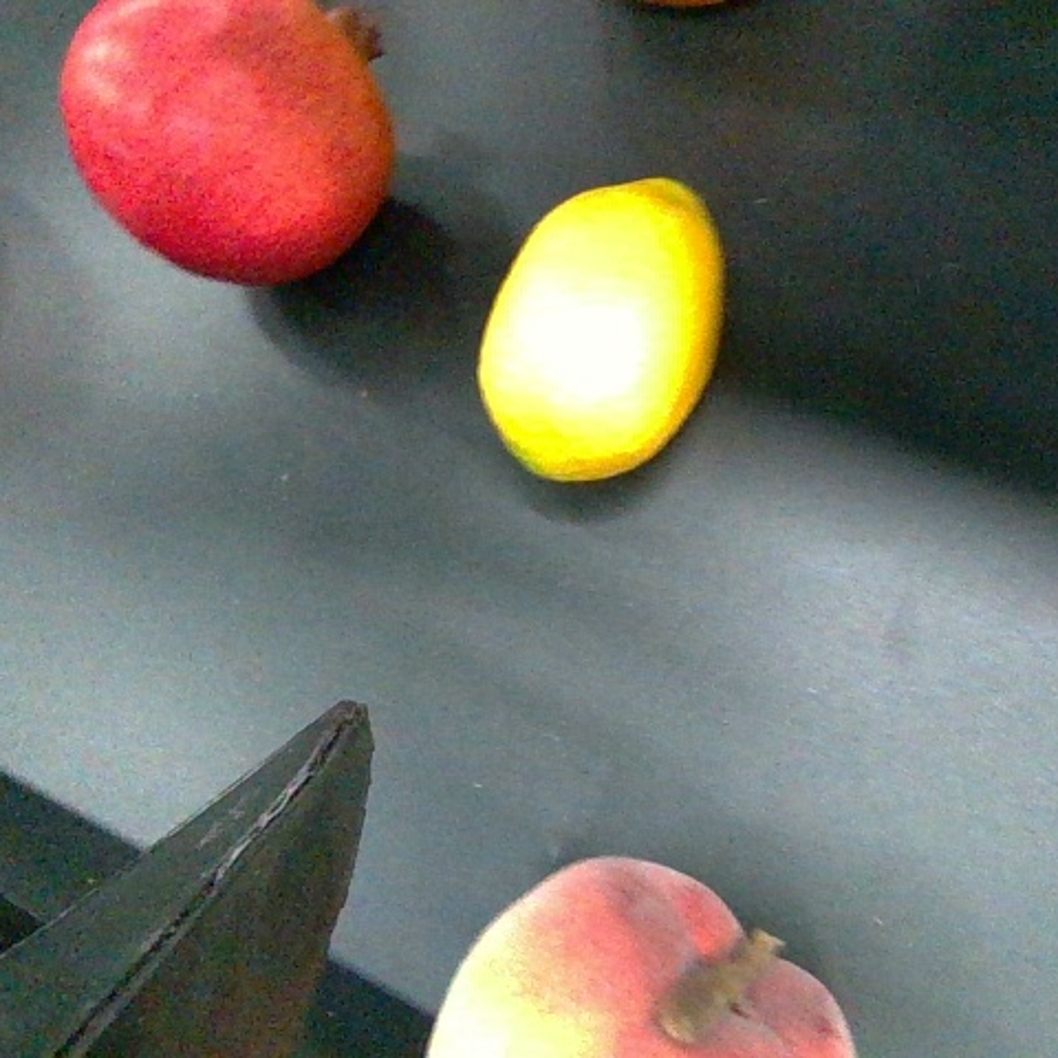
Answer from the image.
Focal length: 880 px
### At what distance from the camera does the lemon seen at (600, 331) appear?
20.2cm

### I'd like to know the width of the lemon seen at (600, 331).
5.8cm

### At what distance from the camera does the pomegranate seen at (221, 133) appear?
21.0cm

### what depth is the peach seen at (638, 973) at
15.4cm

